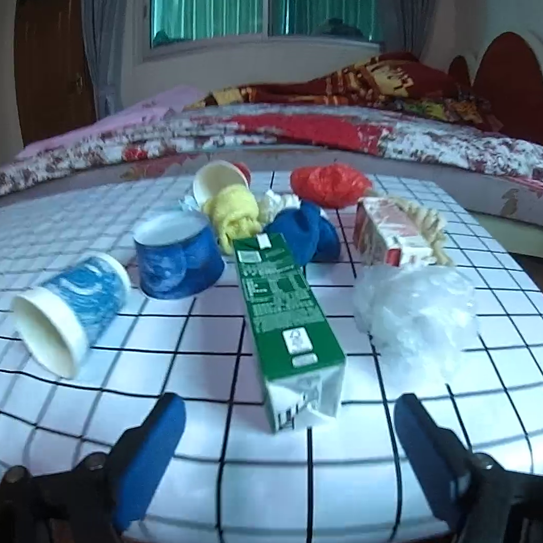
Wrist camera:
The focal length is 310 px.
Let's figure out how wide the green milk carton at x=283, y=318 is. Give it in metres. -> 0.036 m
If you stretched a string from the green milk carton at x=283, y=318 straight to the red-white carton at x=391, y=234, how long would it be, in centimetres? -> 12.9 cm
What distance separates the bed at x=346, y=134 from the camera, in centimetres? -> 54.6 cm
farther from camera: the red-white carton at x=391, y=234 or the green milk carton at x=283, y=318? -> the red-white carton
